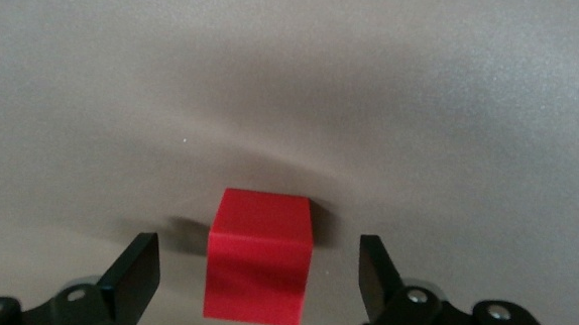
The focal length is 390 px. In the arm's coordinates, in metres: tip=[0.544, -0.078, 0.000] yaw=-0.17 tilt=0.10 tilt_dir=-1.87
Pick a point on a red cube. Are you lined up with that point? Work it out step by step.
Red cube: pixel (258, 269)
Going straight down, the gripper lands at: (259, 264)
Offset right in the picture ~ 0.004 m
Offset up in the picture ~ 0.020 m
Picture right, in the arm's axes = (cos(yaw), sin(yaw)) = (cos(-0.17), sin(-0.17)) = (0.986, -0.169)
Picture up, in the arm's axes = (-sin(yaw), cos(yaw)) = (0.169, 0.986)
Move = offset right * picture right + offset up * picture up = 0.004 * (0.986, -0.169) + 0.020 * (0.169, 0.986) = (0.007, 0.019) m
Target = tip + move = (0.544, -0.078) + (0.007, 0.019) = (0.551, -0.059) m
Distance to move = sqrt(0.007**2 + 0.019**2) = 0.02025 m
Lined up (within 0.02 m)? 0.02025 >= 0.02, so no
